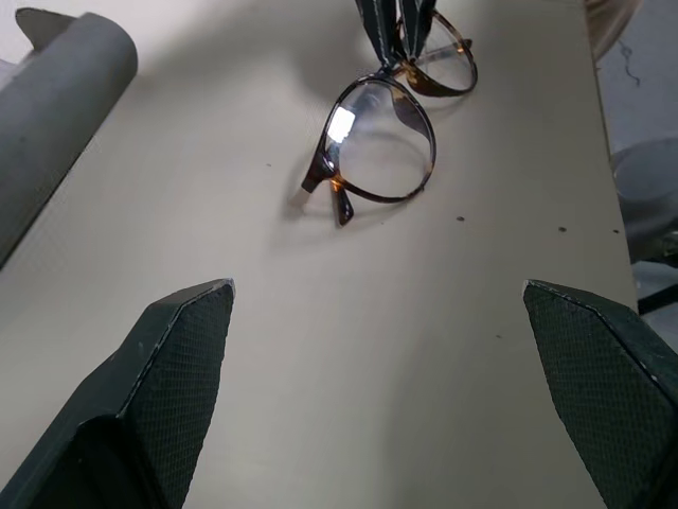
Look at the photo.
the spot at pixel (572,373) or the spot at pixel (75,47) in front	the spot at pixel (572,373)
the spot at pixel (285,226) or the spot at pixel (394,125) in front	the spot at pixel (285,226)
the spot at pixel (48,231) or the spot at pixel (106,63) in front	the spot at pixel (48,231)
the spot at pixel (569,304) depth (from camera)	8 cm
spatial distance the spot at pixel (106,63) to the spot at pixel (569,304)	22 cm
